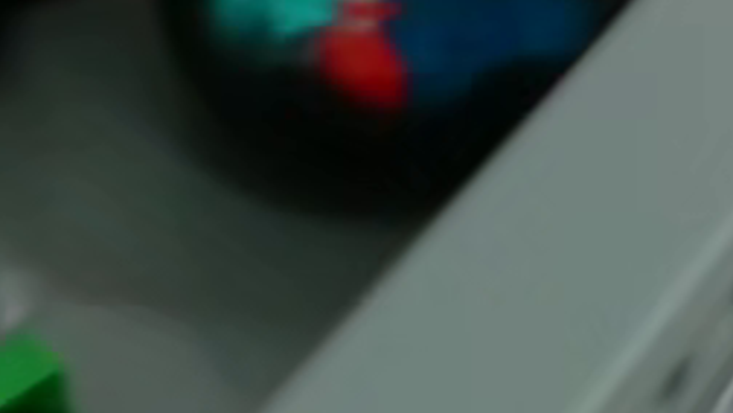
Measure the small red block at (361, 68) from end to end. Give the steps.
True span ≈ 1.2 cm
Edges: (321, 68), (405, 68)
Apparent span = 405 - 321 = 84 px
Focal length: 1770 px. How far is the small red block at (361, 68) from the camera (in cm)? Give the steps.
Depth = focal length · true span / apparent span = 1770 · 1.2 / 84 = 25.3 cm
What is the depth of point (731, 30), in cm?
7.8
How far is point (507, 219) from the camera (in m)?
0.071
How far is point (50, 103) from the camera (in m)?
0.288
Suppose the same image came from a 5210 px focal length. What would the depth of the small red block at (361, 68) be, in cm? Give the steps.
Depth = focal length · true span / apparent span = 5210 · 1.2 / 84 = 74.4 cm
